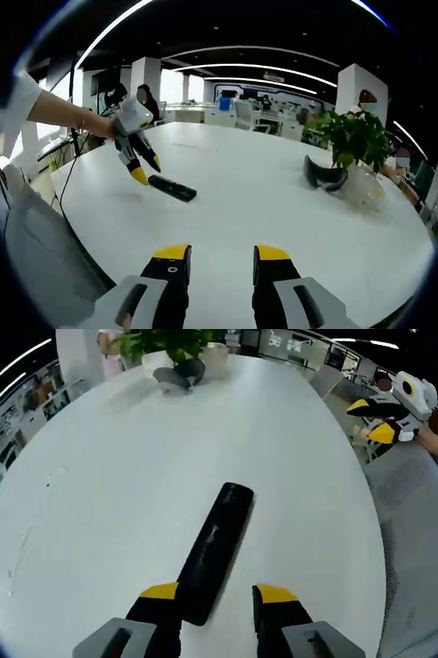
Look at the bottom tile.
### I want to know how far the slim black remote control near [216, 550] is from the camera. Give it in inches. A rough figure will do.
~6 in

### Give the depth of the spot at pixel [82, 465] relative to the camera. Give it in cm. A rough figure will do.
~23 cm

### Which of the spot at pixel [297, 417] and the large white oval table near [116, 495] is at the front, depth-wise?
The large white oval table near [116, 495]

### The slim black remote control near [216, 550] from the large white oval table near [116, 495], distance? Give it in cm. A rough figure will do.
~15 cm

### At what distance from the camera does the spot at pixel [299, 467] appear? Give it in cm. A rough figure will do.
~24 cm

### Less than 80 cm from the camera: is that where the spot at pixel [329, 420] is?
Yes

